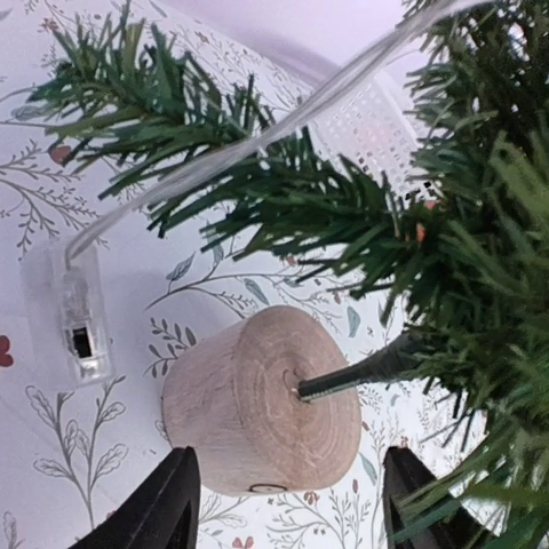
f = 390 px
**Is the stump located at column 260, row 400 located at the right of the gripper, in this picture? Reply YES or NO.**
NO

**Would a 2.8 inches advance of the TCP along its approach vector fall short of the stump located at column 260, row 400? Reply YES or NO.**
NO

